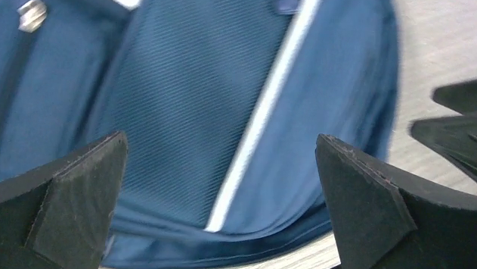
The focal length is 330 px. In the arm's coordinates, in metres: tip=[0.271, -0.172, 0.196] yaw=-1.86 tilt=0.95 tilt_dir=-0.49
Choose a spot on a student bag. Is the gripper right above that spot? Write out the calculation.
Student bag: pixel (207, 105)
Going straight down, the gripper lands at: (190, 131)
Gap right in the picture ≈ 0.012 m
Gap up in the picture ≈ 0.017 m
Picture right, in the arm's axes = (cos(yaw), sin(yaw)) = (cos(-1.86), sin(-1.86)) = (-0.285, -0.958)
Picture up, in the arm's axes = (-sin(yaw), cos(yaw)) = (0.958, -0.285)
Move = gap right * picture right + gap up * picture up = 0.012 * (-0.285, -0.958) + 0.017 * (0.958, -0.285) = (0.013, -0.016) m
Target = tip + move = (0.271, -0.172) + (0.013, -0.016) = (0.284, -0.188) m
Distance to move = sqrt(0.013^2 + (-0.016)^2) = 0.021 m
Lined up (within 0.02 m)? 0.021 >= 0.02, so no
